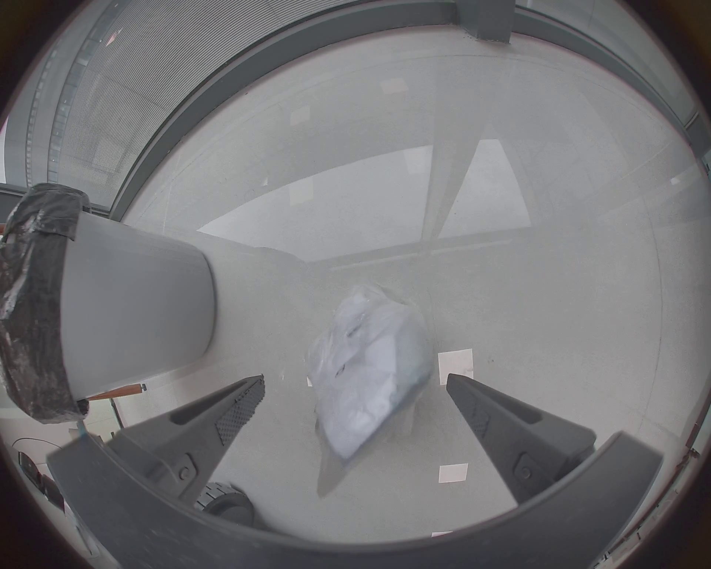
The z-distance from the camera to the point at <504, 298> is 12.8 cm.
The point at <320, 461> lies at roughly 16.0 cm from the camera.
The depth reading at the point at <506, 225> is 13.0 cm.
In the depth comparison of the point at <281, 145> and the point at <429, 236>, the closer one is the point at <429, 236>.
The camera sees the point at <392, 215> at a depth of 15.9 cm.
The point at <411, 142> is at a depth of 15.8 cm.
